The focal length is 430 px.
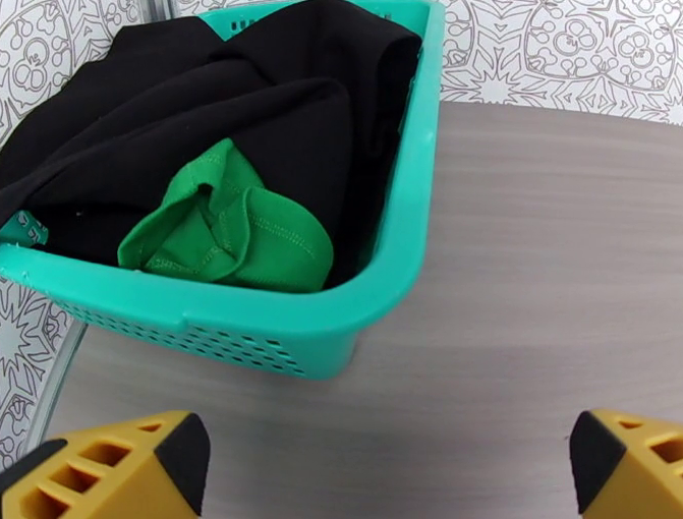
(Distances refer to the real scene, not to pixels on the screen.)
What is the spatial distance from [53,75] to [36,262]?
0.223 metres

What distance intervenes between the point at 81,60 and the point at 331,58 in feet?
0.783

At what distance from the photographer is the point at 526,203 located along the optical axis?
0.995 ft

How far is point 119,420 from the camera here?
0.650 ft

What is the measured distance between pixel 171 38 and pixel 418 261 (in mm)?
310

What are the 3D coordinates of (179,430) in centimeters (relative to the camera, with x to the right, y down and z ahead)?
(-3.7, 3.9, 8.5)

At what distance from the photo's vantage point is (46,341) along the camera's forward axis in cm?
24.9

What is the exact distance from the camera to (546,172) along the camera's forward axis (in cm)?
33.0

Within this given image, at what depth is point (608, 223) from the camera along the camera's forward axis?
0.921ft

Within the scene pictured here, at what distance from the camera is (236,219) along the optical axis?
0.587 feet

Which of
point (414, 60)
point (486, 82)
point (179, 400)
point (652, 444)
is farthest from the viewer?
point (486, 82)

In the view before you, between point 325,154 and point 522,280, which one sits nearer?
point 325,154

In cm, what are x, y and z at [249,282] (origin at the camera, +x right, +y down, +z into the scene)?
(-3.9, 1.0, 18.1)

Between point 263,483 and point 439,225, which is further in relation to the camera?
point 439,225

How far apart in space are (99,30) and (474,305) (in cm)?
40.0

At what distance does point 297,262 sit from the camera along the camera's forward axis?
0.189m

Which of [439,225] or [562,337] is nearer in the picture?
[562,337]

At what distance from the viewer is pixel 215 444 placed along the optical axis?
190mm

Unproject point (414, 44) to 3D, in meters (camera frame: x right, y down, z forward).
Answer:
(0.044, -0.134, 0.241)

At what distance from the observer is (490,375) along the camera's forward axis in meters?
0.207

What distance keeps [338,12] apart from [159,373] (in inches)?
10.05

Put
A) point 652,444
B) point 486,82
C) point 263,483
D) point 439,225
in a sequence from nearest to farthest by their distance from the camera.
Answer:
point 652,444 < point 263,483 < point 439,225 < point 486,82

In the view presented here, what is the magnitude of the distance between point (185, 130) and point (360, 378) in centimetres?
14.9
